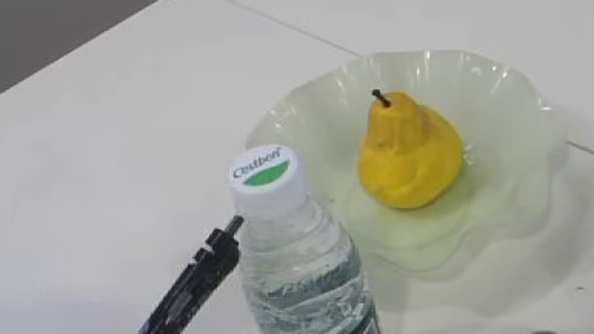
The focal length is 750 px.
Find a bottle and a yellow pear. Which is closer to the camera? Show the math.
Bottle: at (302, 277), depth ≈ 33.9 cm
Yellow pear: at (413, 146), depth ≈ 49.3 cm
Compare the depths: 33.9 < 49.3
Closer to the camera: bottle
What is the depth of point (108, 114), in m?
0.692
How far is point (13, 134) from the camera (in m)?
0.696
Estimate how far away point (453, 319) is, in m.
0.465
